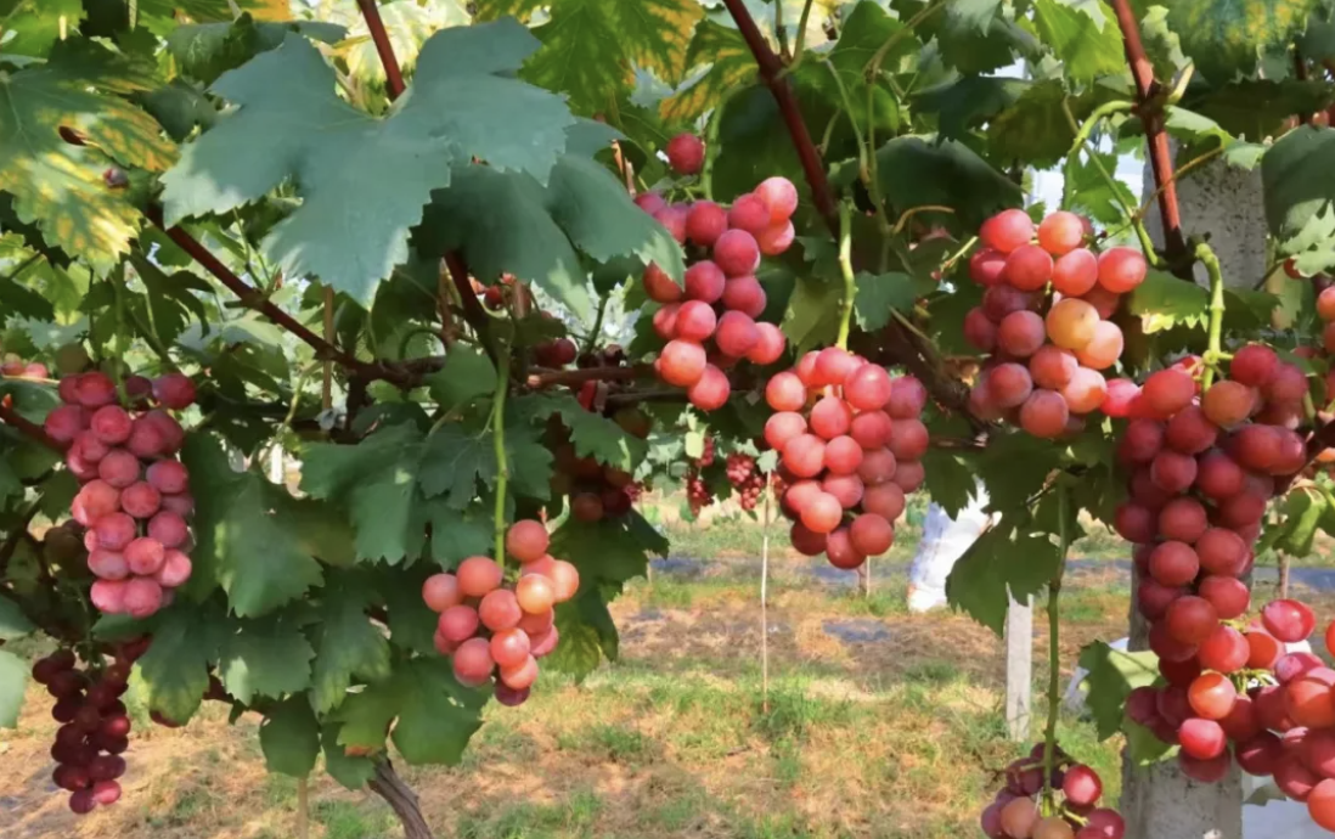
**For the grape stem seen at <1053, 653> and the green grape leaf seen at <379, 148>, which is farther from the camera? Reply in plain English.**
The more distant is the grape stem.

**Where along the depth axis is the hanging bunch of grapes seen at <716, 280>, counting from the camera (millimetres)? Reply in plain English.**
Estimated at 776 millimeters.

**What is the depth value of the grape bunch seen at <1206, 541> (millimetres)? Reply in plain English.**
Approximately 764 millimeters.

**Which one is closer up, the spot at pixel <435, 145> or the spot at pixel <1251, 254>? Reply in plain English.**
The spot at pixel <435, 145> is the nearer one.

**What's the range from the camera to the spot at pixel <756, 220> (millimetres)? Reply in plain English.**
Close to 790 millimeters.

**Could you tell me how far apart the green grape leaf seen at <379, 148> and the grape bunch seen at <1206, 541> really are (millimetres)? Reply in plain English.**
Looks like 451 millimeters.

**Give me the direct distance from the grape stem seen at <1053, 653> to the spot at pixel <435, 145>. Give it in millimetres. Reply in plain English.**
About 439 millimeters, straight-line.

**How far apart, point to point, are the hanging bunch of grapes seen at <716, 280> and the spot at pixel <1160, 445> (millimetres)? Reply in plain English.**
239 millimeters or so.

